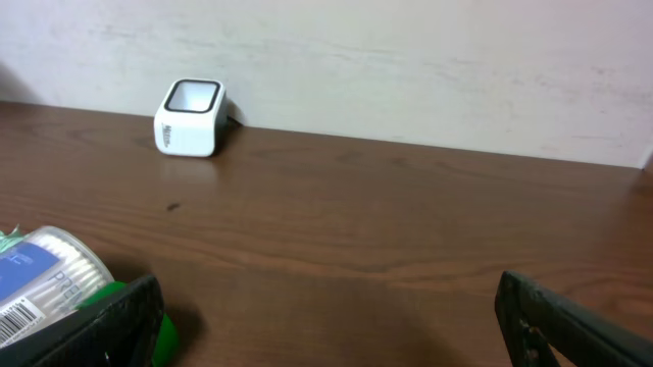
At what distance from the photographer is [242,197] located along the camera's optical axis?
1.394 ft

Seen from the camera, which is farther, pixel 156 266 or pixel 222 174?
pixel 222 174

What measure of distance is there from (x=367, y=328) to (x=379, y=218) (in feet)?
0.52

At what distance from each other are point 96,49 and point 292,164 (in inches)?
16.15

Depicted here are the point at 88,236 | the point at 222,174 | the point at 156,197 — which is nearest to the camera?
the point at 88,236

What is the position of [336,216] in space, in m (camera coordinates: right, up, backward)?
(0.016, -0.042, -0.404)

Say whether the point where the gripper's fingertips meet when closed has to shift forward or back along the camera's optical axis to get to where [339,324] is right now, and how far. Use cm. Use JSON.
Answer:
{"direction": "forward", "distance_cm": 18.2}

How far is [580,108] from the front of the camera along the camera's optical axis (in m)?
0.56

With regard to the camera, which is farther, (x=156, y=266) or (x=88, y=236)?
(x=88, y=236)

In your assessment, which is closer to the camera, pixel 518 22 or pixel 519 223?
pixel 519 223

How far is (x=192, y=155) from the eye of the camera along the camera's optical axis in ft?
1.64

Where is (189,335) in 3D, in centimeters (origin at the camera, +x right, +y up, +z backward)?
(-10.5, -12.0, -25.7)

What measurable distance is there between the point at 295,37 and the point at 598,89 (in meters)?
0.51

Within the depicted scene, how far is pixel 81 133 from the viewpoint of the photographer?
1.780 ft

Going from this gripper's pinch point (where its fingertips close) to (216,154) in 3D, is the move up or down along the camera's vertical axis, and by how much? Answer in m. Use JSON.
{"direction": "up", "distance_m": 0.078}

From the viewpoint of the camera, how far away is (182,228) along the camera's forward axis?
363 millimetres

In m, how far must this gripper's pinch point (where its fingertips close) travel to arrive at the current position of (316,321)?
0.20

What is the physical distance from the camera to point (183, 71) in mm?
581

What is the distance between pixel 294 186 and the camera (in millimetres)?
457

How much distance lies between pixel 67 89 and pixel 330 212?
1.872 ft

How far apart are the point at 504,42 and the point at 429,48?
0.379 feet

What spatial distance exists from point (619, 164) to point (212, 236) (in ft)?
2.36

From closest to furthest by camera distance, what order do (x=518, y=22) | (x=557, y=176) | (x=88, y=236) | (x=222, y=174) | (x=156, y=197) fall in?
(x=88, y=236), (x=156, y=197), (x=222, y=174), (x=518, y=22), (x=557, y=176)

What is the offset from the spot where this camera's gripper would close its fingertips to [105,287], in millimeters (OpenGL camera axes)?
(-149, -38, -131)

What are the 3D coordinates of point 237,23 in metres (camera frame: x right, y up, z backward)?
(-0.140, 0.256, -0.534)

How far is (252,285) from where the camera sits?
305 millimetres

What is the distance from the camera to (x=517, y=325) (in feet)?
0.28
